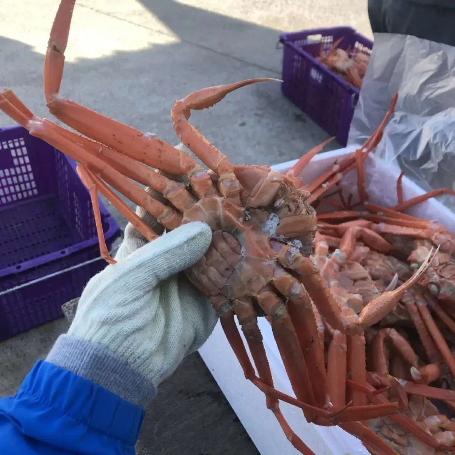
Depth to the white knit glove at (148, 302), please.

53.0 cm

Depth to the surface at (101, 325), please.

50.4 cm

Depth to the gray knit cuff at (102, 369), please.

49.4 cm

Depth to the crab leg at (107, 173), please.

55.7 cm

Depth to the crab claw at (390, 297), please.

58.0 cm

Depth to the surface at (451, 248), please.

75.0 cm

